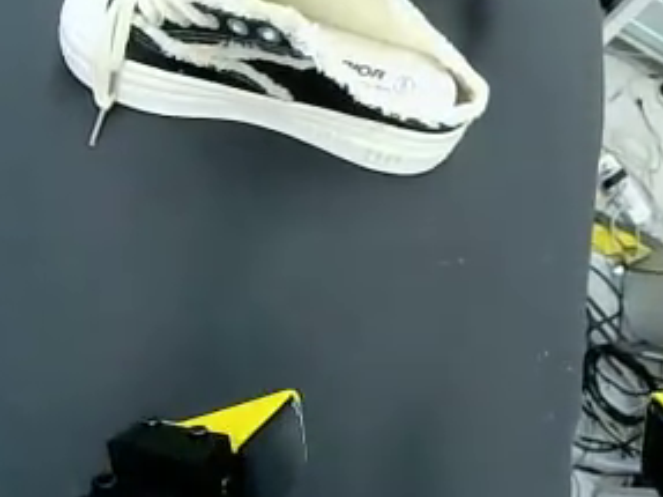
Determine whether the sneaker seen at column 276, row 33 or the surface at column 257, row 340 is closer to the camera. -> I'd say the sneaker seen at column 276, row 33.
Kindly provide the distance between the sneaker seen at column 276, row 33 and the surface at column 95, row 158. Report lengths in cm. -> About 13.2 cm, straight-line.
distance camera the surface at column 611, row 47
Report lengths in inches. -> It's roughly 57.7 in from the lens.
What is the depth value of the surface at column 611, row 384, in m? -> Roughly 0.945 m.
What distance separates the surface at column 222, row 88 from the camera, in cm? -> The surface at column 222, row 88 sits about 24.5 cm away.
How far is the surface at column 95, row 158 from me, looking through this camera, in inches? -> 10.0 in.
